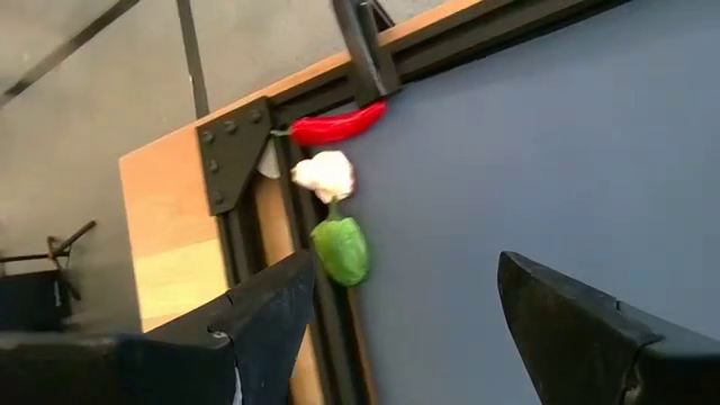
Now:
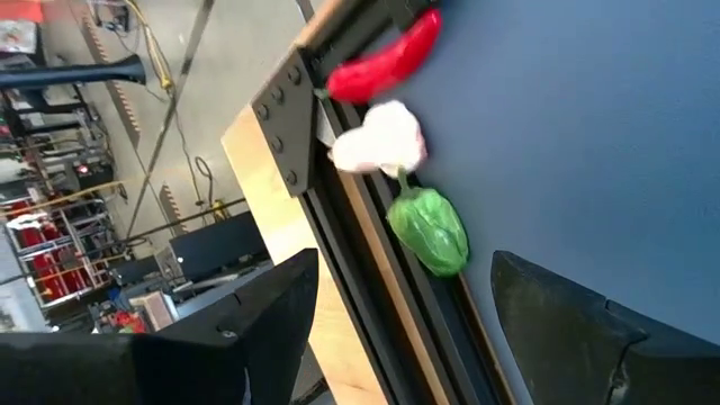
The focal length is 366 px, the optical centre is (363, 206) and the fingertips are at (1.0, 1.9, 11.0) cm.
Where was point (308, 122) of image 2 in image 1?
[256, 153]
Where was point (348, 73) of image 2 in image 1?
[311, 122]
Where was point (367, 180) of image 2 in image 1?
[296, 205]
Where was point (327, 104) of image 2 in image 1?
[278, 143]
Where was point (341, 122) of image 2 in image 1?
[287, 158]
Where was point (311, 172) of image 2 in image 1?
[240, 195]
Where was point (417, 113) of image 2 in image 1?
[352, 162]
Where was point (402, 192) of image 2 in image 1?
[329, 216]
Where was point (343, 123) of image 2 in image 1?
[289, 159]
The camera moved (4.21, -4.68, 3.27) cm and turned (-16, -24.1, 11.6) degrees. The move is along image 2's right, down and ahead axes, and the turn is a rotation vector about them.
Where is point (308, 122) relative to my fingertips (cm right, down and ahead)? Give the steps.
Same point in image 1: (256, 153)
Lens distortion: small
With the camera's turn undone = (256, 153) rotated by (16, 24.1, -11.6) degrees = (391, 53)
Shift in x = 391 - 308 = 83 px
Pixels from centre = 391 - 363 = 28 px
Depth = (focal length * move right - pixels from centre * move ahead) / shift = (366 * 4.21 - 28 * 3.27) / 83 = (1540.86 - 91.56) / 83 = 1449.3 / 83 = 17.5 cm
Right of the camera = (x - centre x) * depth / focal length = (308 - 363) * 17.5 / 366 = -2.6 cm
Down from the camera = (y - centre y) * depth / focal length = (122 - 206) * 17.5 / 366 = -4.0 cm
Offset = (right, down, depth) - fingertips = (-2.6, -4.0, 17.5) - (1.0, 1.9, 11.0) = (-3.6, -5.9, 6.5) cm
Between the fingers? no
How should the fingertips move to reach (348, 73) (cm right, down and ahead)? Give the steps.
Same point in image 1: (311, 122)
Lens distortion: small
With the camera's turn undone = (311, 122) rotated by (16, 24.1, -11.6) degrees = (441, -3)
Shift in x = 441 - 348 = 93 px
Pixels from centre = 441 - 363 = 78 px
Depth = (focal length * move right - pixels from centre * move ahead) / shift = (366 * 4.21 - 78 * 3.27) / 93 = (1540.86 - 255.06) / 93 = 1285.8 / 93 = 13.8 cm
Right of the camera = (x - centre x) * depth / focal length = (348 - 363) * 13.8 / 366 = -0.6 cm
Down from the camera = (y - centre y) * depth / focal length = (73 - 206) * 13.8 / 366 = -5.0 cm
Offset = (right, down, depth) - fingertips = (-0.6, -5.0, 13.8) - (1.0, 1.9, 11.0) = (-1.6, -6.9, 2.8) cm
Between the fingers? no
